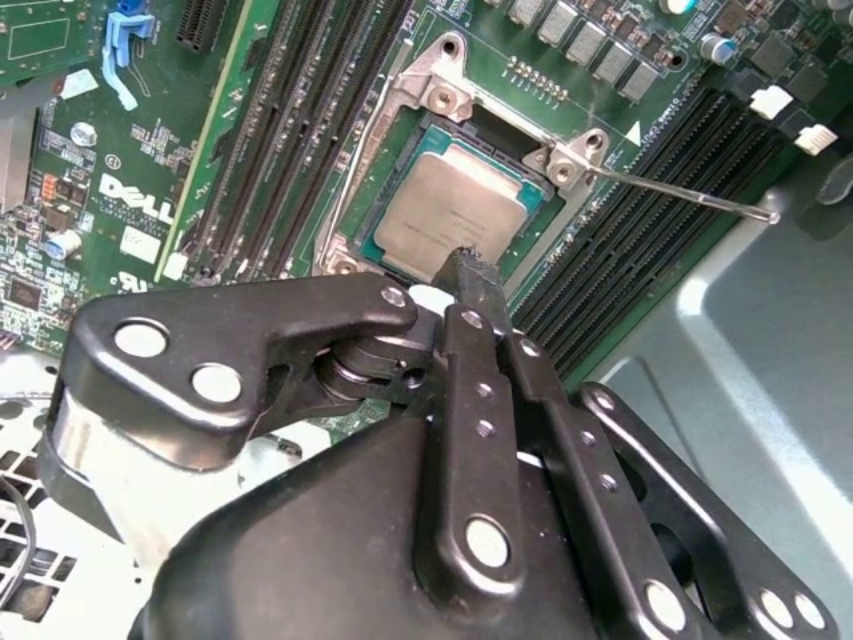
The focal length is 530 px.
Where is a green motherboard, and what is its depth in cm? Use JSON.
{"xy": [291, 139], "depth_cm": 17.1}
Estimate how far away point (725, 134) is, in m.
0.17
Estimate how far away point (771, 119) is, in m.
0.15
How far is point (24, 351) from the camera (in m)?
0.24
